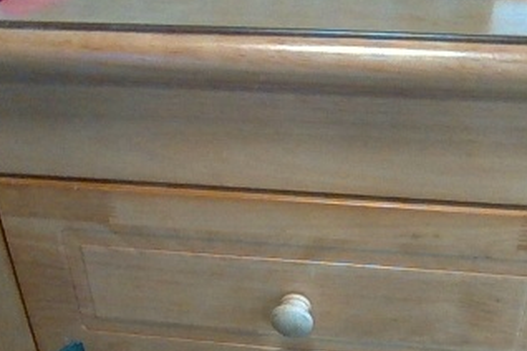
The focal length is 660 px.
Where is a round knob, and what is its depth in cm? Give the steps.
Location: (290, 318)
Opposite edges: (291, 293), (291, 336)
Apparent size = 336 − 293 = 43 px
Actual size ≈ 2.6 cm
Depth = focal length × actual size / apparent size = 660 × 2.6 / 43 = 39.9 cm
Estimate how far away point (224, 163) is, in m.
0.350
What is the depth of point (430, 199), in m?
0.347
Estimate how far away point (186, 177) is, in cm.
36.0
